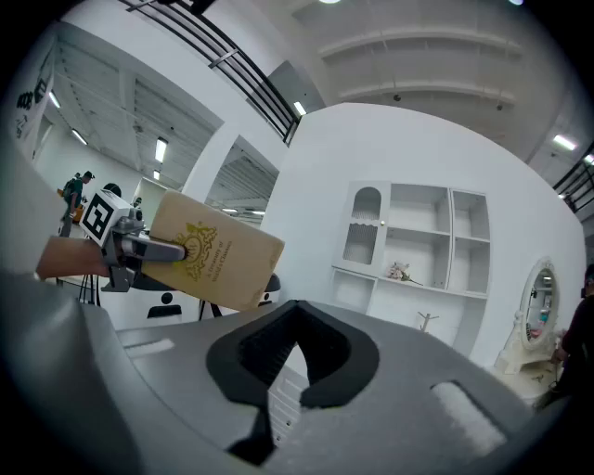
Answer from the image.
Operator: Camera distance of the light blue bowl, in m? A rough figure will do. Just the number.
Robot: not in the image
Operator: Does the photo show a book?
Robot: yes
